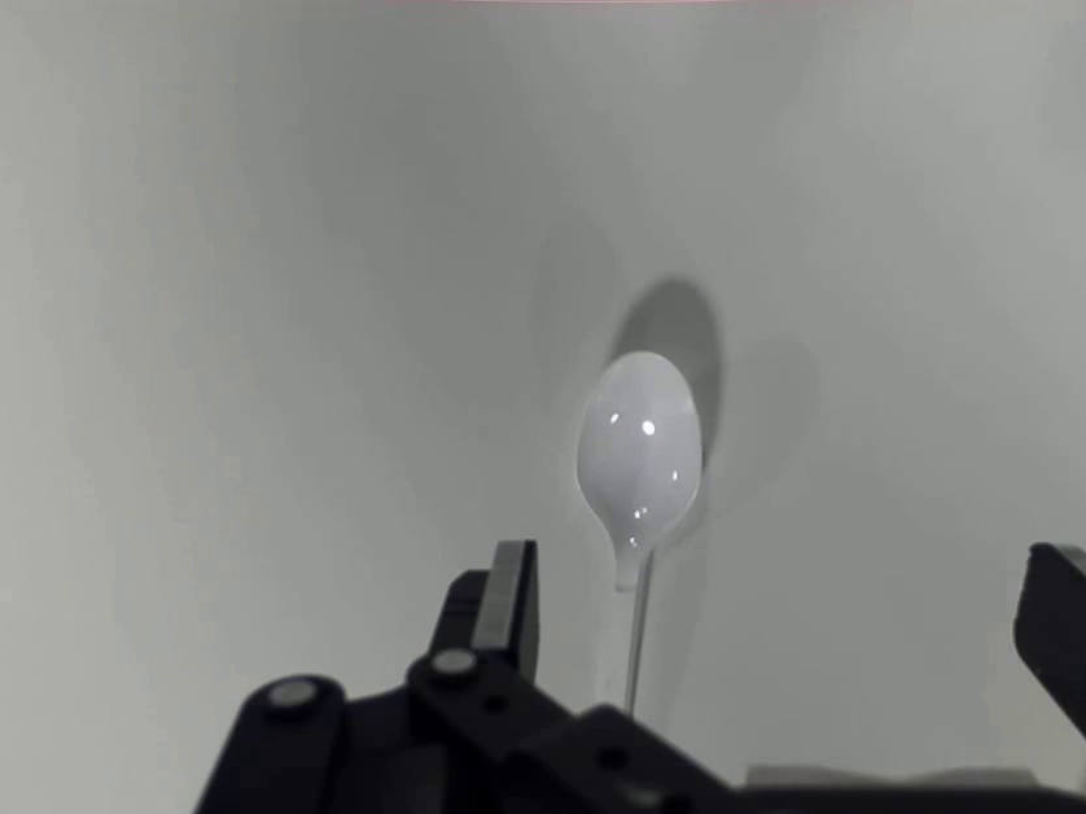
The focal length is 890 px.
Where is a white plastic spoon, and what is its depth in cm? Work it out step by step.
Location: (639, 447)
Endpoints: (639, 351), (639, 662)
Size in pixels = 662 - 351 = 311 px
Physical size: about 9.3 cm
Depth = focal length * physical size / size in pixels = 890 * 9.3 / 311 = 26.6 cm
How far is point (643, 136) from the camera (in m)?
0.252
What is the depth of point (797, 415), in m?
0.256
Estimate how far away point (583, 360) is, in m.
0.260
